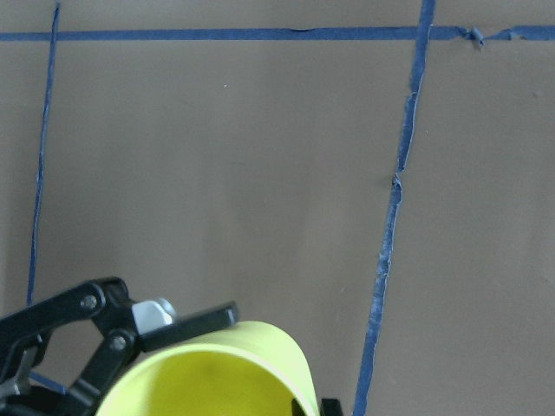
| the spot at [505, 185] or the spot at [19, 99] nearer camera | The spot at [505, 185] |
| range the spot at [264, 32] to the spot at [489, 359] | 12 inches |
| the spot at [173, 95] vs the spot at [489, 359] nearer | The spot at [489, 359] |
| point-to-point distance the spot at [19, 99]–the spot at [111, 59] | 6 inches |
| the spot at [186, 42] range from camera | 15 inches |
| farther item, the spot at [264, 32] vs the spot at [111, 59] | The spot at [111, 59] |
| the spot at [173, 95]–the spot at [186, 42] distance | 2 inches |
